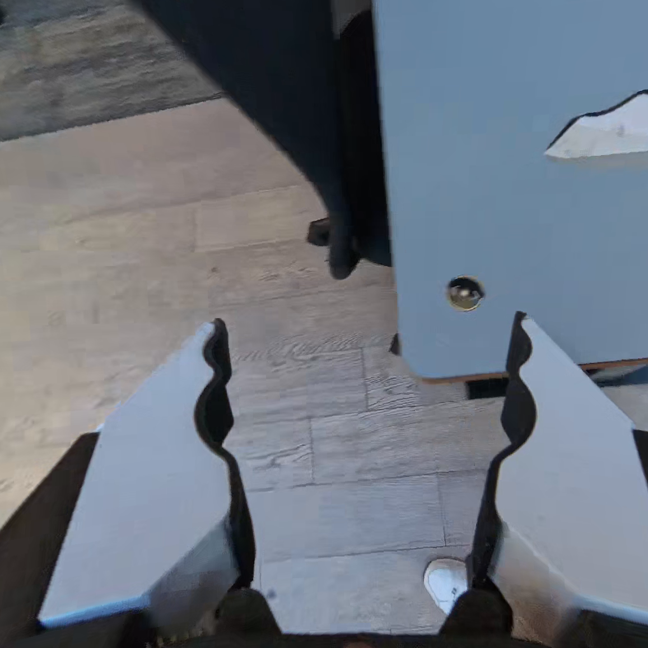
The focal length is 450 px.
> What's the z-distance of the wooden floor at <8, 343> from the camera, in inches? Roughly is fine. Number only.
55
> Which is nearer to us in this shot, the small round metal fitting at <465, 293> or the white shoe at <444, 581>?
small round metal fitting
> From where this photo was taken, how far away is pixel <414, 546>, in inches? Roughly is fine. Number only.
39
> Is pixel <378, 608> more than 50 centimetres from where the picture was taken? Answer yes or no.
Yes.
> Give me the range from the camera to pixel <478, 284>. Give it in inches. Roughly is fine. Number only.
16
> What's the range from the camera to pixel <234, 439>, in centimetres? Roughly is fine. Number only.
116
